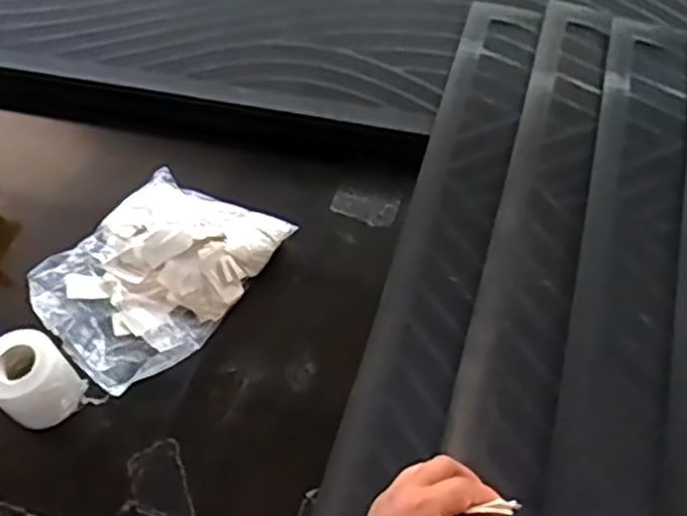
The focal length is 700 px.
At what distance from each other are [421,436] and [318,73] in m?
0.475

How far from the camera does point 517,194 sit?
0.731 metres

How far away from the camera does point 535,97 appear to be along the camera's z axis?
0.807m

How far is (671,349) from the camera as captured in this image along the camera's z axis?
2.012ft

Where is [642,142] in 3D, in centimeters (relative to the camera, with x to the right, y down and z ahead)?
(32.7, -12.6, 74.7)

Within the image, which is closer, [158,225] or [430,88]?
[158,225]

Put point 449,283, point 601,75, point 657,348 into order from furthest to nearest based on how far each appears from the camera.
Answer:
1. point 601,75
2. point 449,283
3. point 657,348

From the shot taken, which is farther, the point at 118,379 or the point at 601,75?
the point at 601,75

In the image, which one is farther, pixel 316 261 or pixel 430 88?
pixel 430 88

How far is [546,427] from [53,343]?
439 mm

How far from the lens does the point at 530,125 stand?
77.3cm

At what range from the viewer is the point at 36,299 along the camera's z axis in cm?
66.5

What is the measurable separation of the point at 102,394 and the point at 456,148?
44.1cm

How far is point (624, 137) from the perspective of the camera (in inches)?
29.68

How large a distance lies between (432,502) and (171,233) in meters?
0.370

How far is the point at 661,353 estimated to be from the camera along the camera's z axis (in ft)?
2.018

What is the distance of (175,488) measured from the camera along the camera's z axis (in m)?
0.604

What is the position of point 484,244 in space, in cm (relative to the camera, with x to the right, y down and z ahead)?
(14.4, -1.4, 70.9)

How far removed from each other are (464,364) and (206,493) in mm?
253

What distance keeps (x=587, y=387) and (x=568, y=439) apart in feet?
0.163

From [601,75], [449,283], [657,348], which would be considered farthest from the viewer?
[601,75]

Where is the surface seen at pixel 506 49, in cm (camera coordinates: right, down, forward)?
(20.2, -26.0, 85.9)

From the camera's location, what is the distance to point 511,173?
0.739 m
